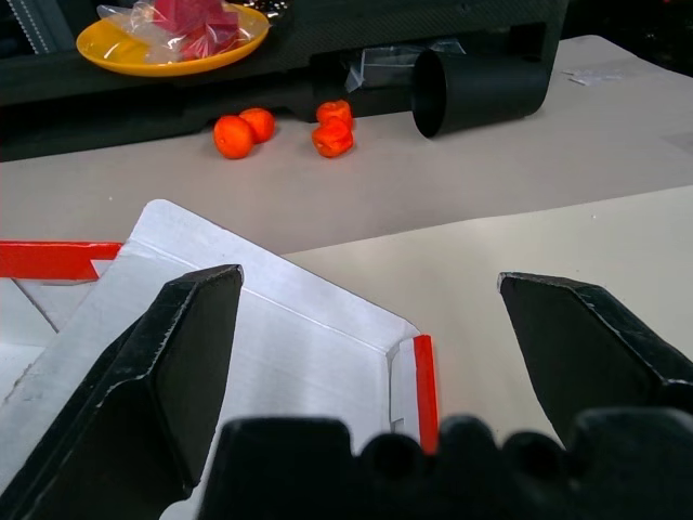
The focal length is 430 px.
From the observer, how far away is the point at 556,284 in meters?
0.081

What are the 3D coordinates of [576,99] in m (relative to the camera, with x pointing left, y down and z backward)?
(-0.264, -0.179, -0.473)

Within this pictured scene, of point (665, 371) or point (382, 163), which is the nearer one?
point (665, 371)

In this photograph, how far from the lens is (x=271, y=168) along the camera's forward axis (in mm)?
425

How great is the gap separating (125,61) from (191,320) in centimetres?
43.9

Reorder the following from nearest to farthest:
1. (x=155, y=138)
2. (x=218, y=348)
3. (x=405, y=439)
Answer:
(x=405, y=439) < (x=218, y=348) < (x=155, y=138)

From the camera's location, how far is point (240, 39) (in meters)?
0.404

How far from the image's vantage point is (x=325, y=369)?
19.0 cm

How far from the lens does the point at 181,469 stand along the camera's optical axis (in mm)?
66

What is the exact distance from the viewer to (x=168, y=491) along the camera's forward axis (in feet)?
0.220

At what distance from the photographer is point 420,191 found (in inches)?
14.33

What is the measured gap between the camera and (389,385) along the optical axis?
19.9 centimetres

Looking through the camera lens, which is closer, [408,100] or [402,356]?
[402,356]

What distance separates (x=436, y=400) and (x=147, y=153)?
41.6 cm

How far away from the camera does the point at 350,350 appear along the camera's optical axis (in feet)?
0.660

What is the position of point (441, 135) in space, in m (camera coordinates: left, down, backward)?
(-0.103, -0.126, -0.437)

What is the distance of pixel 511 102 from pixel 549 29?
0.274ft

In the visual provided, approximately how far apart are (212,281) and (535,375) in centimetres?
7.0

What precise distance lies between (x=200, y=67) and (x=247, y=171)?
0.102m

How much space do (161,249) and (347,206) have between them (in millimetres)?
200

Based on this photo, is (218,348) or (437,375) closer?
(218,348)

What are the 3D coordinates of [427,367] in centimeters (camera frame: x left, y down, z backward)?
(-3.9, 4.9, -19.3)

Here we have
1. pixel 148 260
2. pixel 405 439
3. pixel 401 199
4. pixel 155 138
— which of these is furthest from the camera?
pixel 155 138
